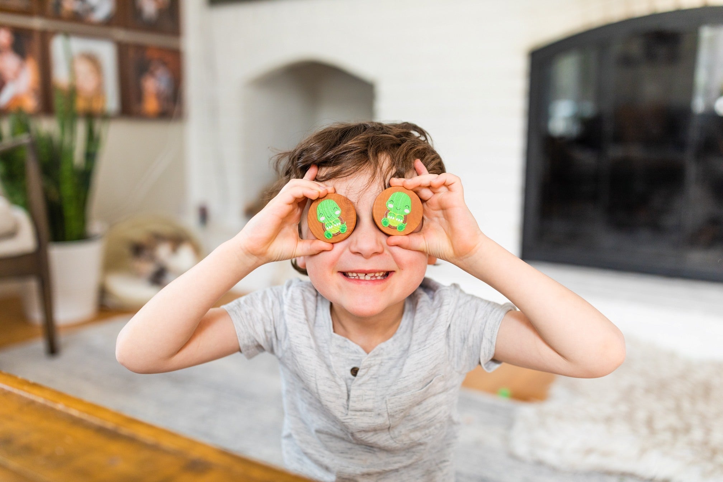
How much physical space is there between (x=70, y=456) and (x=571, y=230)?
2.81 m

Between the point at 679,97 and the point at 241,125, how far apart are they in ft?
8.38

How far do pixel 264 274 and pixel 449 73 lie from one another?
1383mm

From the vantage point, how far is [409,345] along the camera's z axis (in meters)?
0.92

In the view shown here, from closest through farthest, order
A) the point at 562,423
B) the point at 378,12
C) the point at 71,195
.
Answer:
the point at 562,423
the point at 71,195
the point at 378,12

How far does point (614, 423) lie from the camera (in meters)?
1.64

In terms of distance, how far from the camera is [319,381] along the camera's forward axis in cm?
89

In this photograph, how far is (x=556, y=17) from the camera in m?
2.70

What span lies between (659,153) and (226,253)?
2.47 metres

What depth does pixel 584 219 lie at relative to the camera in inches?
115

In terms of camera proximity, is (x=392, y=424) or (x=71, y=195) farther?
(x=71, y=195)

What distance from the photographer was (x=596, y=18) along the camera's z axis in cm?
262

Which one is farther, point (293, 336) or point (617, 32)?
point (617, 32)

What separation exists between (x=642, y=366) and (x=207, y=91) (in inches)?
124

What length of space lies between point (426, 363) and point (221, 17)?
350 centimetres

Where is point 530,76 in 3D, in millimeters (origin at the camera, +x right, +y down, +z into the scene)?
(829, -806, 2828)

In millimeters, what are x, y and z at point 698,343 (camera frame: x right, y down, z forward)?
(1365, 413, 2330)

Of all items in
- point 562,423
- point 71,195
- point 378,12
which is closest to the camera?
point 562,423

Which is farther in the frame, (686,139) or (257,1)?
(257,1)

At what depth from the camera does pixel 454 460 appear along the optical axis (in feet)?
3.27

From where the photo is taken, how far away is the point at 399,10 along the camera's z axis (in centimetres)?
307

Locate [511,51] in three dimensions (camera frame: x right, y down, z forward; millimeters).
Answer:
(730, -921, 2793)

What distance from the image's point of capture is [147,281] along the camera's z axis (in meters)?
2.91
